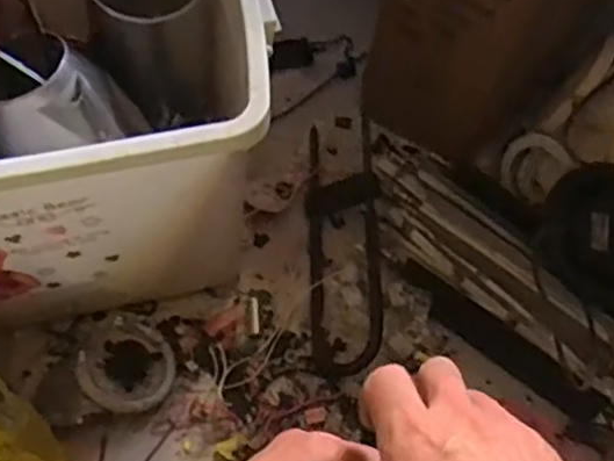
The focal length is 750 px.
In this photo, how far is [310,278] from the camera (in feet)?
2.893

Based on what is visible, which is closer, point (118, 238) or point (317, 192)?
point (118, 238)

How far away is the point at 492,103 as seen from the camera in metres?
0.888

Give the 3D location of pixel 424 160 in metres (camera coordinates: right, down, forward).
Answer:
(0.150, -0.089, 0.948)

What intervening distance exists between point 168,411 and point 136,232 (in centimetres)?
20.2

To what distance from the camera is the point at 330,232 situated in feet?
3.007

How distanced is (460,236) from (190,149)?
416 millimetres

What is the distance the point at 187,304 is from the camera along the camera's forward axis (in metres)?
0.854

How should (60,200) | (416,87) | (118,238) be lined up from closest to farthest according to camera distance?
(60,200)
(118,238)
(416,87)

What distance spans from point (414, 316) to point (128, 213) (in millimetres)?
341

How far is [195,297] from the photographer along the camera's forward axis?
858mm

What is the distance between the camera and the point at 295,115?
3.341 feet

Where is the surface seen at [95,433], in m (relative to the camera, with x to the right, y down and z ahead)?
(-0.212, 0.204, 0.758)

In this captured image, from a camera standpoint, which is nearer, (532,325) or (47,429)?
(47,429)

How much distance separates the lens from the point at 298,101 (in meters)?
1.040

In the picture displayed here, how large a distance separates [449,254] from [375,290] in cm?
11.9

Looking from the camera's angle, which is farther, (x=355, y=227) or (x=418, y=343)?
(x=355, y=227)

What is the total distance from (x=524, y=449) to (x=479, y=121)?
24.22 inches

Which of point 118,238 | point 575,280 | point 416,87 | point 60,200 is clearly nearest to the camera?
point 60,200

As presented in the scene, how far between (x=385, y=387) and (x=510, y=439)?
6.1 cm

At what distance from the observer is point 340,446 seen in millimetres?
394

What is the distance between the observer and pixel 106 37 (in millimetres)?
814

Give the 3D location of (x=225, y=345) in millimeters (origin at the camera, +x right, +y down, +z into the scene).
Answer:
(-90, 128, 834)
